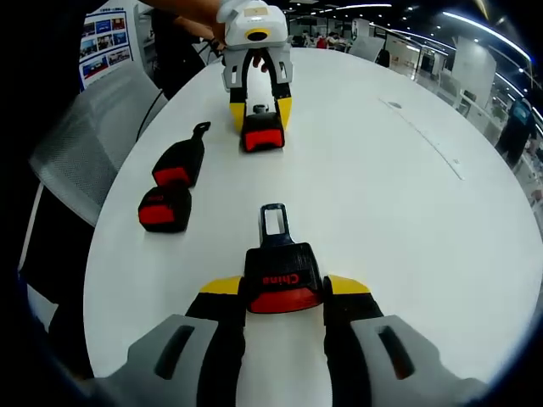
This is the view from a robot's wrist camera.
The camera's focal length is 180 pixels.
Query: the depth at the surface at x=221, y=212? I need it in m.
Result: 0.165
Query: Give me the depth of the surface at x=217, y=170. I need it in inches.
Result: 7.9
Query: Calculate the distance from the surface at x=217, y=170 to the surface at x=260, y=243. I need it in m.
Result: 0.106
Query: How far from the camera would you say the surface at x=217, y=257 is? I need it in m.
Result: 0.137
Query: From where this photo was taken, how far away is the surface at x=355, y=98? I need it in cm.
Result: 34.6
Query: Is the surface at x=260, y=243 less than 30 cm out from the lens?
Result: yes
